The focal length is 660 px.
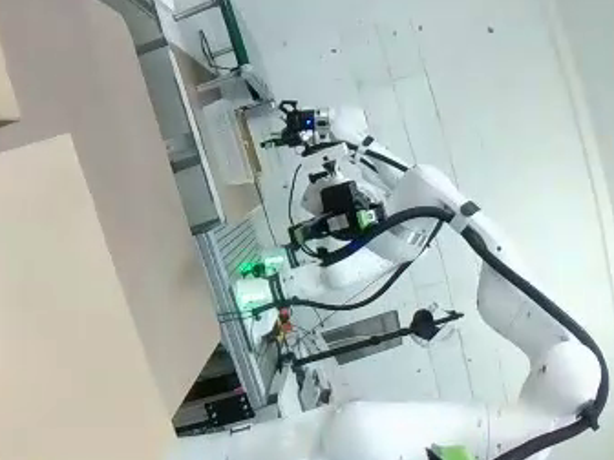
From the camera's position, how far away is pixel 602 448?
376.0cm

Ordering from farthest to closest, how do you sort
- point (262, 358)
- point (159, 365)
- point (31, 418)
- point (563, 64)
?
point (563, 64) > point (262, 358) > point (159, 365) > point (31, 418)

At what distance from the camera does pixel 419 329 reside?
2.510m

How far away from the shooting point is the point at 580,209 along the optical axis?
3.569m

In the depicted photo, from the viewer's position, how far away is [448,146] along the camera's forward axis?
141.61 inches

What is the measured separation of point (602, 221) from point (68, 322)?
11.959ft

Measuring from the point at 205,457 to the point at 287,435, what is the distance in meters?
0.133

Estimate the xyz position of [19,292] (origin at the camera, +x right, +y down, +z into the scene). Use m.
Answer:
(-0.161, 0.034, 0.346)

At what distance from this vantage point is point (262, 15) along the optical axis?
3579mm

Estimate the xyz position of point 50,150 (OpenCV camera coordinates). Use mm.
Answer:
(-175, -57, 432)

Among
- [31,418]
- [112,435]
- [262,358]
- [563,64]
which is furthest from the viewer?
[563,64]

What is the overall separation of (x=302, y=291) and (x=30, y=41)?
1651 millimetres

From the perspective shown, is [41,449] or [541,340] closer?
[41,449]

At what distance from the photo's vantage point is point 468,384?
363.1 centimetres

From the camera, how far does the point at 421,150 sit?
3602mm

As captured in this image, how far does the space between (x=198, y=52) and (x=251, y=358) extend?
1.022 metres

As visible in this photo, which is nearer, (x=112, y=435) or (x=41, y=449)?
(x=41, y=449)

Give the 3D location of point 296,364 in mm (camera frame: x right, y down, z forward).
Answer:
(-34, 507, 2474)

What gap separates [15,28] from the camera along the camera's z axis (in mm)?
616

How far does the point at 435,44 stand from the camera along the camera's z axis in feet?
11.693

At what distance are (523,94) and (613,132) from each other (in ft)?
1.875

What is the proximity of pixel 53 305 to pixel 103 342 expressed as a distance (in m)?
0.070

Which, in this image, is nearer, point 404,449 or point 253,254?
point 404,449
